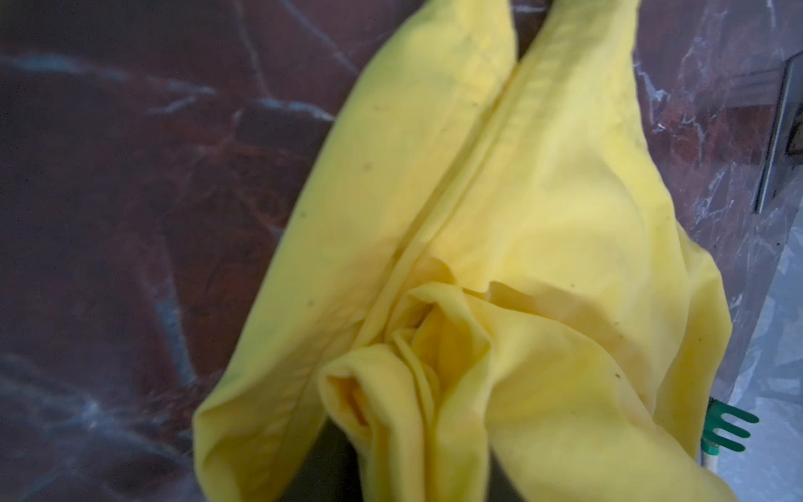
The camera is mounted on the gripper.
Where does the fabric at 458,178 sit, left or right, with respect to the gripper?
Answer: right
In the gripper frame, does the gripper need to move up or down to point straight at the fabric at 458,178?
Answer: up
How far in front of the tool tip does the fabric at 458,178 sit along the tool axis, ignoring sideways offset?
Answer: 1.0 inches
